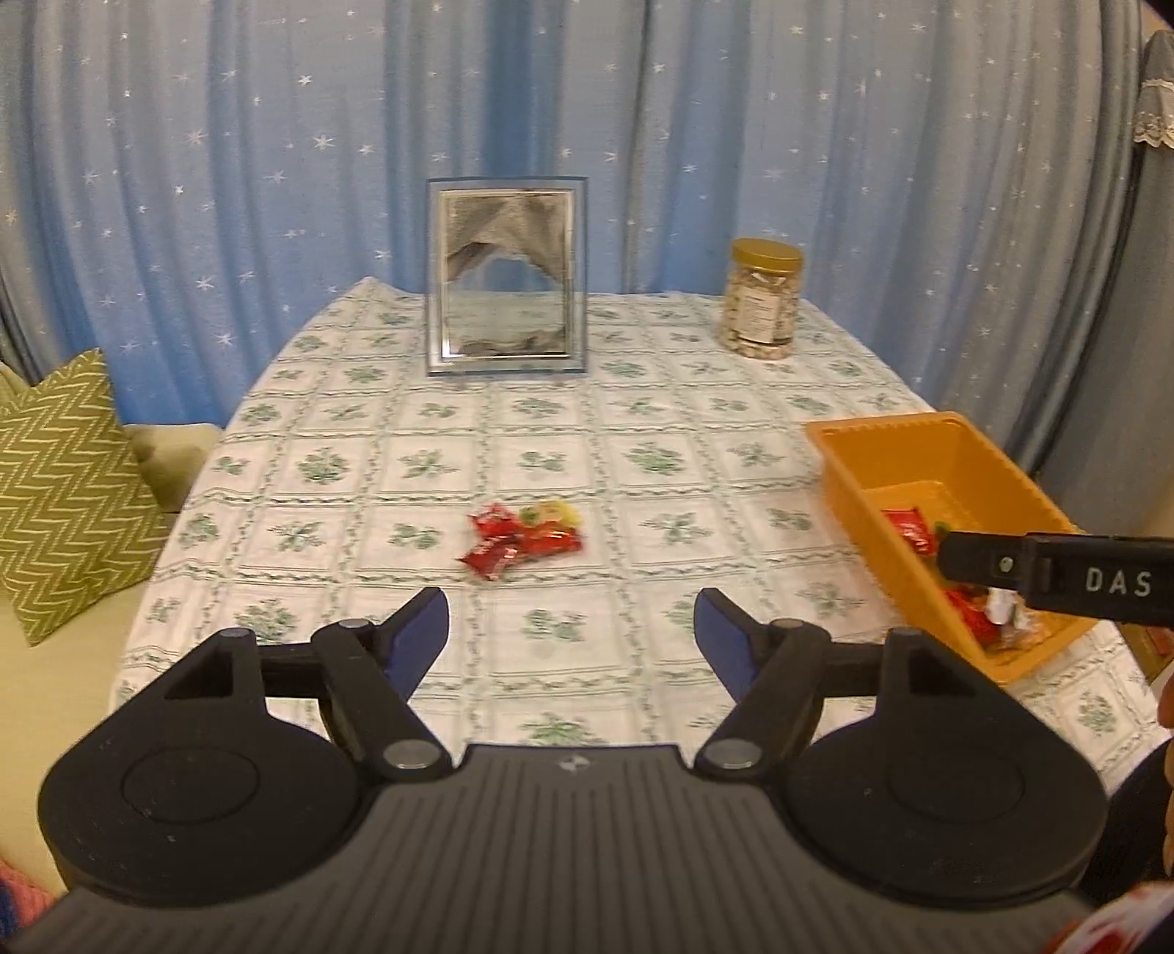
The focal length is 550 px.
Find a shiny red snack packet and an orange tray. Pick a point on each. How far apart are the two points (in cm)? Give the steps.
Shiny red snack packet: at (495, 555), depth ≈ 37.6 cm
Orange tray: at (935, 465), depth ≈ 46.8 cm
Gap across the image ≈ 42.5 cm
Depth gap = 46.8 - 37.6 = 9.2 cm
Straight-line distance = sqrt(gap across the image^2 + depth gap^2) = sqrt(42.5^2 + 9.2^2) = 43.5 cm
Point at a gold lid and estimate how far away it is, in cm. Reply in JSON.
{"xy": [756, 253], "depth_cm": 61.1}
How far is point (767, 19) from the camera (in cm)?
61.6
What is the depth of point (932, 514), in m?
0.437
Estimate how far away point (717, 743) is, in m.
0.062
